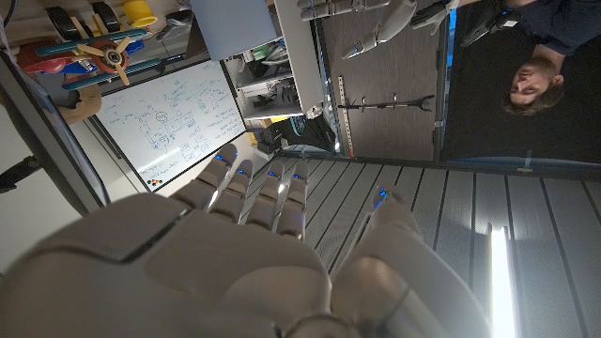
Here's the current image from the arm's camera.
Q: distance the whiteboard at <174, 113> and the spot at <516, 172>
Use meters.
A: Approx. 2.9 m.
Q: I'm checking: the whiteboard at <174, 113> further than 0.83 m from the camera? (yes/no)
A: Yes.
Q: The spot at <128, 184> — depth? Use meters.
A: Approx. 1.9 m.
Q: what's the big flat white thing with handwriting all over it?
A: it's a whiteboard covered in notes and diagrams.
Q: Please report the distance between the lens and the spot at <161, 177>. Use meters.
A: Approx. 1.9 m.
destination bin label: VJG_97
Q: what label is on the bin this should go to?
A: the destination bin label is VJG_97.
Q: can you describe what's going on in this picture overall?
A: it's an indoor workspace seen from a camera on a robot hand, and the view looks upside down or rotated. big pale robot fingers fill the lower part of the frame, with shelves, a board with writing and a bearded man in a dark shirt further back. more robotic hands show up near the top edge.
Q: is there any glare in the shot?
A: yeah, a bright strip light at the lower right is blown out to white.
